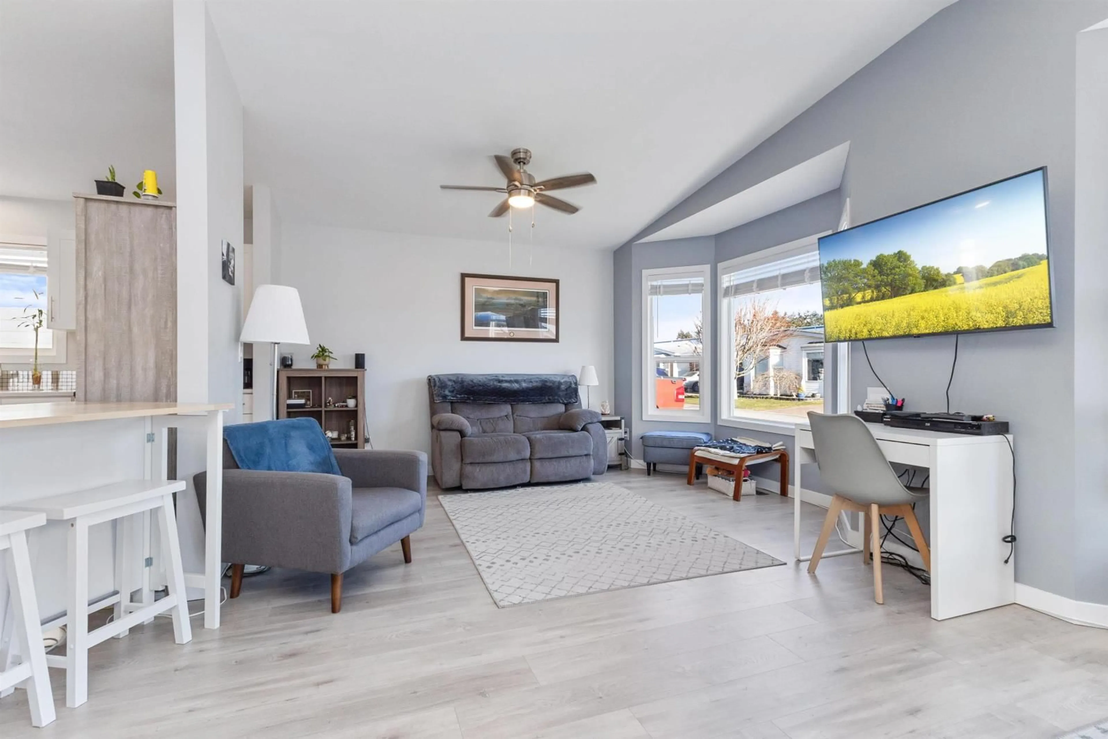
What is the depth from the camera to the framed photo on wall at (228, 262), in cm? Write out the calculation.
Edges: (228, 241), (228, 283)
Physical size parallel to the image plane ≈ 22.2 cm
Size in the image = 283 - 241 = 42 px
Focal length ≈ 500 px
Distance = focal length * physical size / size in the image = 500 * 22.2 / 42 = 264.3 cm
